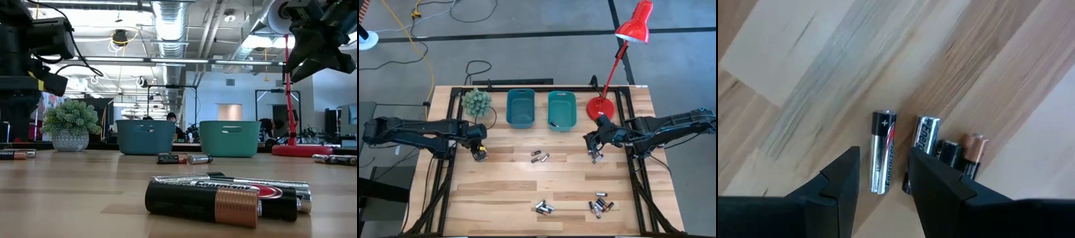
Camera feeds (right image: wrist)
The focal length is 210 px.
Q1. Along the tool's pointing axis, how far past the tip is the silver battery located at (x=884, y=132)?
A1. Around 0.7 in

